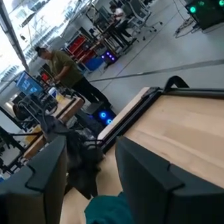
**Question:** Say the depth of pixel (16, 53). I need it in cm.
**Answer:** around 467.5 cm

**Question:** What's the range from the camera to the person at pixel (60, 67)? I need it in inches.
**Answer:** around 134.1 in

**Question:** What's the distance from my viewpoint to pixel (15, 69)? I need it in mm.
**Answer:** around 4796 mm

